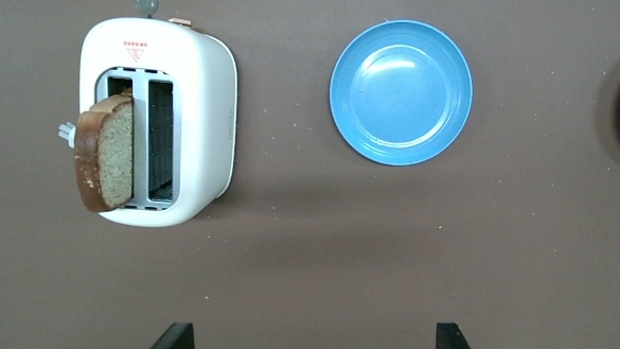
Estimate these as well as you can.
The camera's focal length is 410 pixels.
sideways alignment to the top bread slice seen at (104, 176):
left: 0.212 meters
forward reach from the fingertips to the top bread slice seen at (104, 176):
0.219 meters
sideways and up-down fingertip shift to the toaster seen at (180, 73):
left: 0.157 meters and up: 0.145 meters
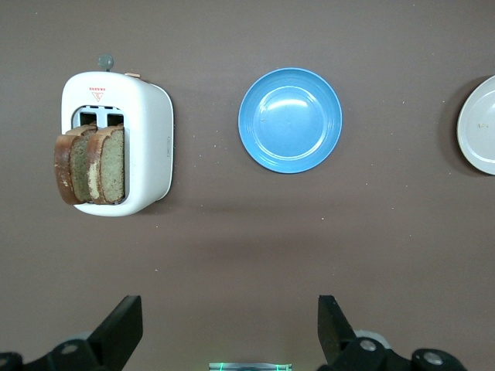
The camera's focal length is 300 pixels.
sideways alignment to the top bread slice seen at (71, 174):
left: 0.225 meters
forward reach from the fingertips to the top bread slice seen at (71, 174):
0.233 meters
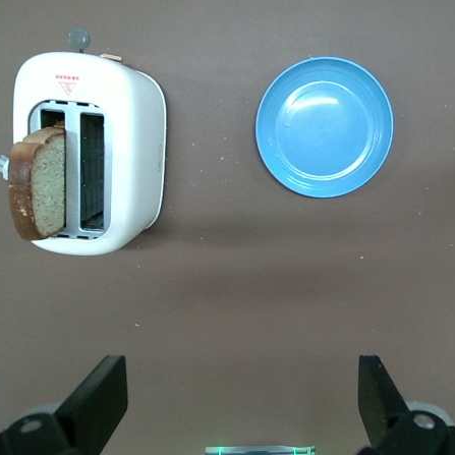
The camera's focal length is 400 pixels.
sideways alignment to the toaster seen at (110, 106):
left: 0.159 meters
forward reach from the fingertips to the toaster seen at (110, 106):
0.267 meters
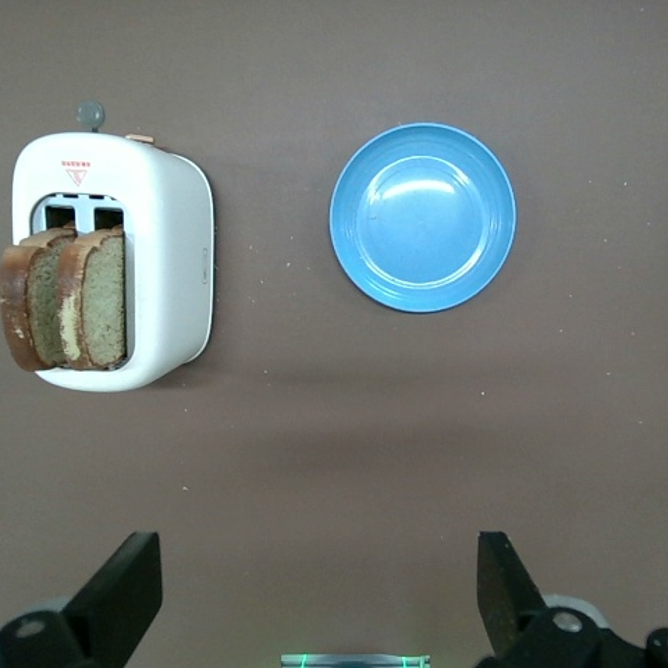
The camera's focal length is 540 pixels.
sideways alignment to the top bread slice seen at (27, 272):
left: 0.228 meters
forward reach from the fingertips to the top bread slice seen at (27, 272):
0.232 meters
